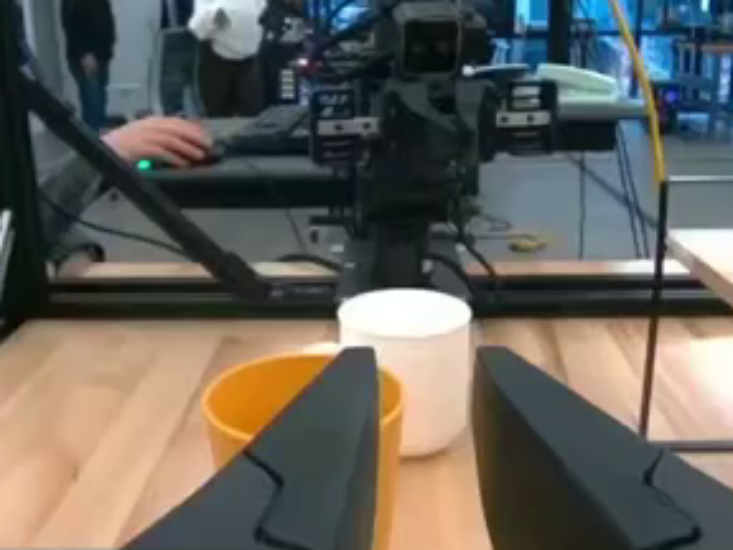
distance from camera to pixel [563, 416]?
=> 8.5 cm
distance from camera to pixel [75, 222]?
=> 83.3 cm
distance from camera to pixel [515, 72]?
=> 61.1 cm
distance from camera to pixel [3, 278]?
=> 76.3 cm
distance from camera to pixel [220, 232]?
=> 116.9 cm
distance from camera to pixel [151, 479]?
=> 51.7 cm
